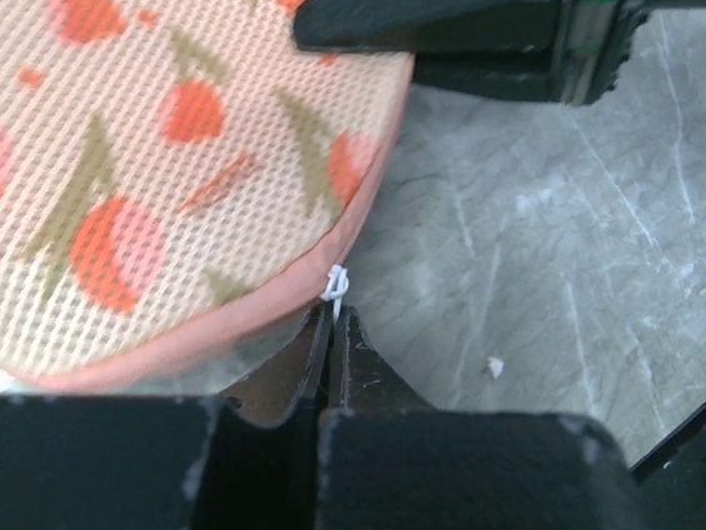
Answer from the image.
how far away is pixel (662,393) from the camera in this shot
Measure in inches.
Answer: 9.2 inches
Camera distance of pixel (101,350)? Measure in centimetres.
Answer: 11.9 centimetres
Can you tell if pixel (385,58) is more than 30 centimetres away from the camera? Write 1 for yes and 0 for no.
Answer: 0
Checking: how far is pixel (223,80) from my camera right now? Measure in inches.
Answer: 5.6 inches
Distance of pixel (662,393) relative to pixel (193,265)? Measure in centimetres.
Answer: 22.9 centimetres
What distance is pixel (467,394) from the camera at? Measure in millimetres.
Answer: 208 millimetres
